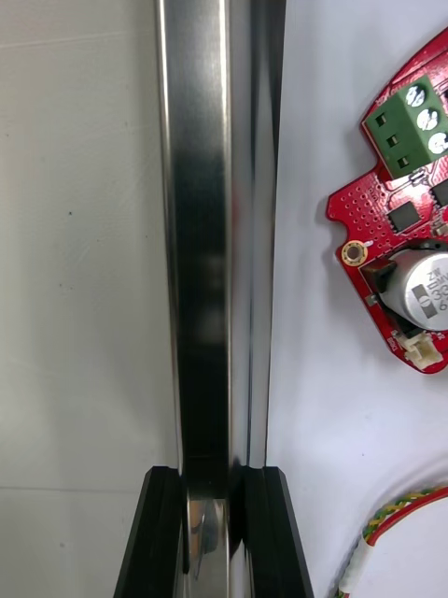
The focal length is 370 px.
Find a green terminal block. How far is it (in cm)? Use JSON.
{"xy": [414, 125], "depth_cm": 6.8}
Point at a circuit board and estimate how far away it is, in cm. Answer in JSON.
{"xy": [366, 208], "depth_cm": 8.5}
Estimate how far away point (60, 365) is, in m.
0.107
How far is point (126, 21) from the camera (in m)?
0.079
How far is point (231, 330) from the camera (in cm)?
7.3
